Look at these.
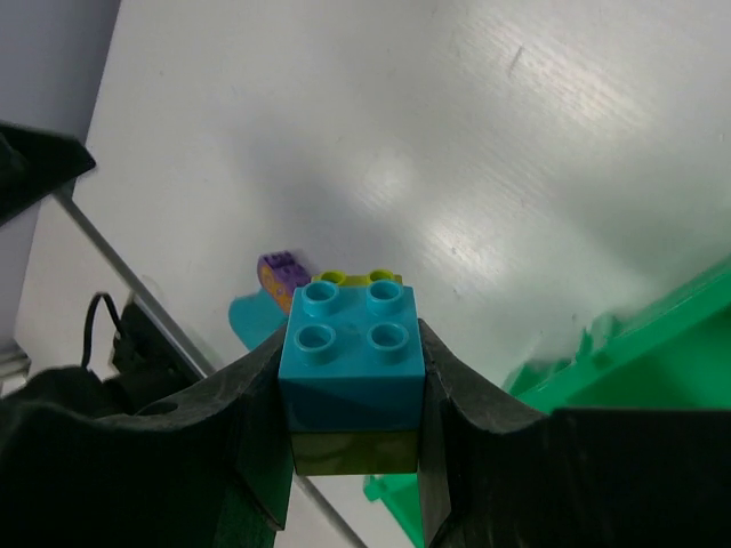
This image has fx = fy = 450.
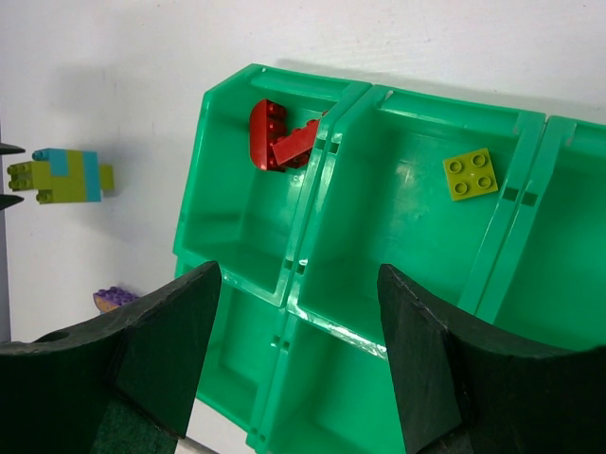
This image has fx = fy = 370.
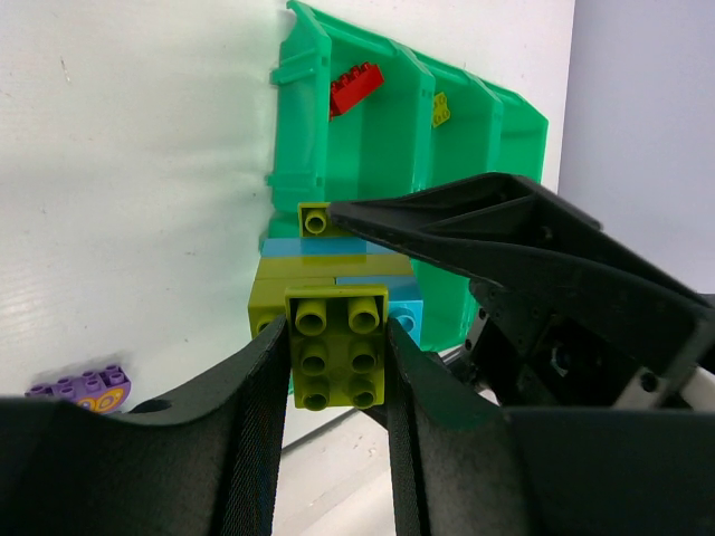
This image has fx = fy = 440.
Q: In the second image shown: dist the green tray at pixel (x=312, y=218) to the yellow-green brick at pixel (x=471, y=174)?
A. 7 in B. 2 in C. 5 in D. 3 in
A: C
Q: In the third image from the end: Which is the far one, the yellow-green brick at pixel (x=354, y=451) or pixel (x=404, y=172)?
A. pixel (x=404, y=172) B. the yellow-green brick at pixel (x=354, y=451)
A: A
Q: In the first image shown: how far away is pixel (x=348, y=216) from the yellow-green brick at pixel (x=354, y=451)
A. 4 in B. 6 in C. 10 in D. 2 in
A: C
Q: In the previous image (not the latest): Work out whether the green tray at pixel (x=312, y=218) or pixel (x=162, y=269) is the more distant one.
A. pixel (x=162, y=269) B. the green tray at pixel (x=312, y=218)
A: A
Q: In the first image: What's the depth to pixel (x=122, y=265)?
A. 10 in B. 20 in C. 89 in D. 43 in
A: B
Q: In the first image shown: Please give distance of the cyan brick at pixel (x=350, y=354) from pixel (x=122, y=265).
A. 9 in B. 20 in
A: B
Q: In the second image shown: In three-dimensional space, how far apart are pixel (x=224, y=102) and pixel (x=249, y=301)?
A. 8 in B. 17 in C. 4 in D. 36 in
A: A
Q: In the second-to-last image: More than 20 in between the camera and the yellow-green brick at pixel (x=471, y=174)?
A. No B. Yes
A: A
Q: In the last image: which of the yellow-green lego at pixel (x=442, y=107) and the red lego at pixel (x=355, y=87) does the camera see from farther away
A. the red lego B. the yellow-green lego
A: B
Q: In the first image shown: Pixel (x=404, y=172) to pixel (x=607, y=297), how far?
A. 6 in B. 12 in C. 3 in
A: A
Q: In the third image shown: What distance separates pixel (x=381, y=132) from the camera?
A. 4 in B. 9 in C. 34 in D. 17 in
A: D
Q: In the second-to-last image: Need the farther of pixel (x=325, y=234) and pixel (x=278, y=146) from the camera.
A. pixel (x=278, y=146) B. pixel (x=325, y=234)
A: A
